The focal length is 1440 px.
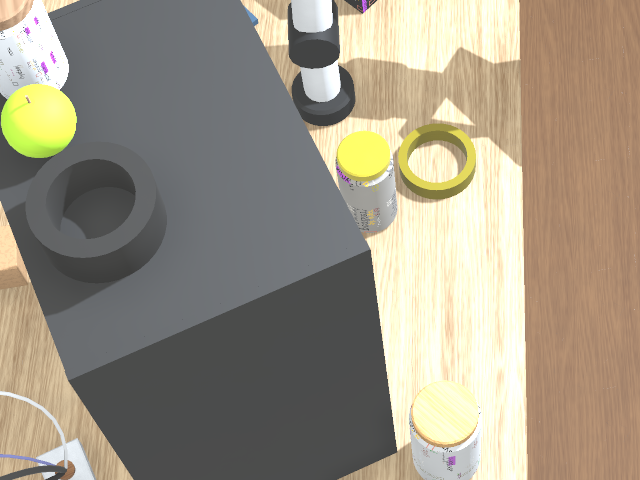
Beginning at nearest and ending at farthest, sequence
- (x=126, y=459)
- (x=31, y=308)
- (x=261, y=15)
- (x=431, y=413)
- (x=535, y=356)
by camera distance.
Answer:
(x=126, y=459)
(x=431, y=413)
(x=31, y=308)
(x=261, y=15)
(x=535, y=356)

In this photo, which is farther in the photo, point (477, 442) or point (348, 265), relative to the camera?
point (477, 442)

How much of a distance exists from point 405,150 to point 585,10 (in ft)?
3.454

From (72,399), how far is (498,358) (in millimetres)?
512

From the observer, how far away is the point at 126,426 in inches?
50.83

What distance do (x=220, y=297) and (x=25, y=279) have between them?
66.9cm

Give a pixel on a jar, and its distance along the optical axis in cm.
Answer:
(367, 180), 167.7 cm

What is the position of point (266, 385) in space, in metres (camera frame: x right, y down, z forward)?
(-0.050, 0.136, 1.345)

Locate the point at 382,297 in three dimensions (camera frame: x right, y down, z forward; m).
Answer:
(0.076, 0.070, 1.752)

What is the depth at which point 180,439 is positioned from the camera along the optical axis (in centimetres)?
136.7

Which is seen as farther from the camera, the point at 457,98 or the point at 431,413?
the point at 457,98

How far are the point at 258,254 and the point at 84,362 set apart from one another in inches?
6.67

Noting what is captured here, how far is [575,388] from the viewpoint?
2391 mm

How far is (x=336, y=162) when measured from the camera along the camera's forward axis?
1.701 meters

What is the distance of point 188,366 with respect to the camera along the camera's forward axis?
1.242 m

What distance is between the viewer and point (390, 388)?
1.697 meters

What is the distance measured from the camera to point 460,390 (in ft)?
5.027

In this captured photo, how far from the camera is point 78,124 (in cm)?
128.5
